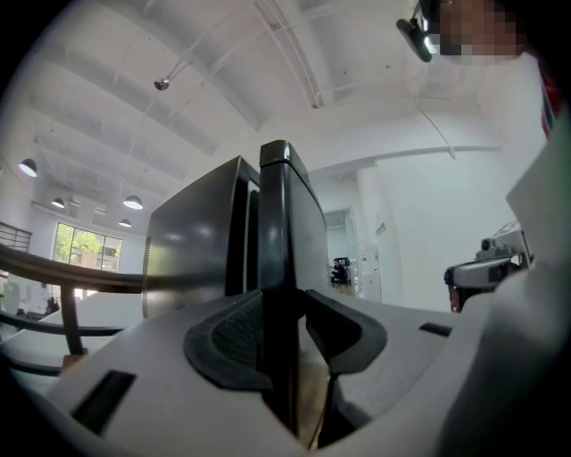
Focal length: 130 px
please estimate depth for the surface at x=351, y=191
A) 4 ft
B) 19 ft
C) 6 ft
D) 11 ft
D
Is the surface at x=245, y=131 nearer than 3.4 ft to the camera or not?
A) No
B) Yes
A
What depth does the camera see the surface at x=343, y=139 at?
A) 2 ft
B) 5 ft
B
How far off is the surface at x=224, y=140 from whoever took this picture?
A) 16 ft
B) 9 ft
B
